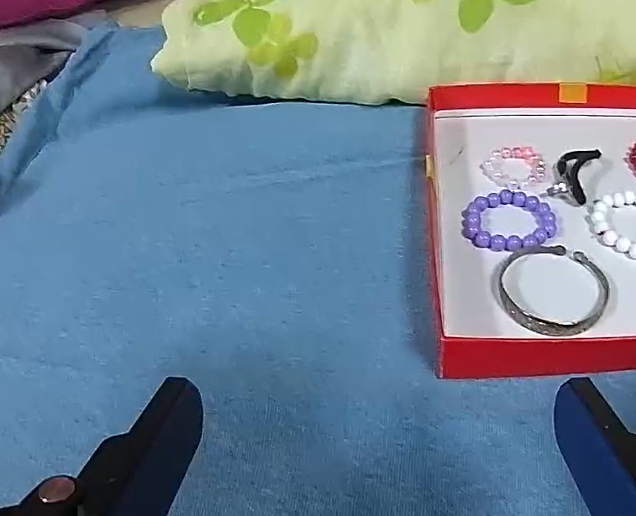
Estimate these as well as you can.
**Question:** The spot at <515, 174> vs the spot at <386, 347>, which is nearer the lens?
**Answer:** The spot at <386, 347>

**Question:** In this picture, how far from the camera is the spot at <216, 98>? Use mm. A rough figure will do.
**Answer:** 528 mm

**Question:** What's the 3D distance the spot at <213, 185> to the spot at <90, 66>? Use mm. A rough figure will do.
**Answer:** 328 mm

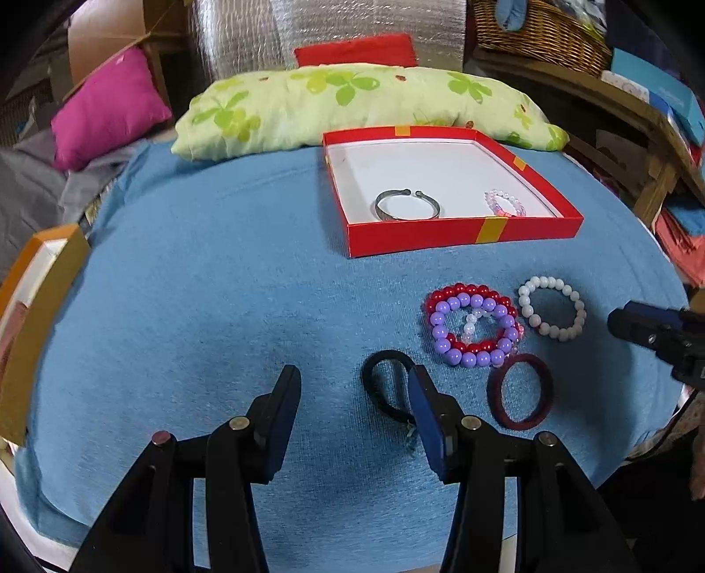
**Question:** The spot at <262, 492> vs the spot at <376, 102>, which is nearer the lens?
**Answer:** The spot at <262, 492>

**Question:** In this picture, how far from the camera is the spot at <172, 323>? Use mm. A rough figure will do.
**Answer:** 188 mm

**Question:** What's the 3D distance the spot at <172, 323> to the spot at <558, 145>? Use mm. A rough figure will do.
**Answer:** 784 mm

